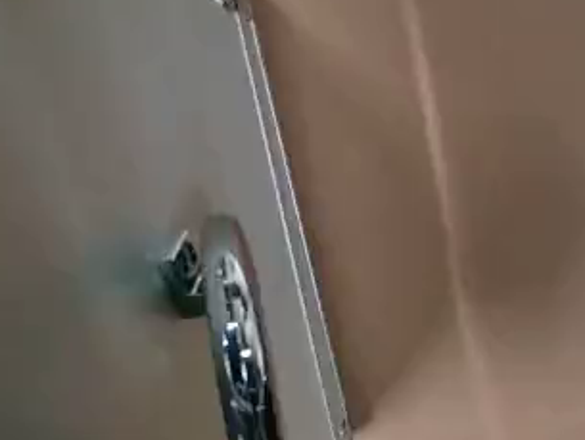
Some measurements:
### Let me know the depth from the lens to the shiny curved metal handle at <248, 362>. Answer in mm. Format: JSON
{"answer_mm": 137}

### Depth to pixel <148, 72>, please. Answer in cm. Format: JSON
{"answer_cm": 20.2}

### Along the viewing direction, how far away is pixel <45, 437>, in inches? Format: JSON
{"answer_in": 5.3}

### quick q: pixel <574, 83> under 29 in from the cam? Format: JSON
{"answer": true}

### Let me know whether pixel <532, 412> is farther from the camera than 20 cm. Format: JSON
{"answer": true}

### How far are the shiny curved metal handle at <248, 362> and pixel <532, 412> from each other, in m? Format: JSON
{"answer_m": 0.273}

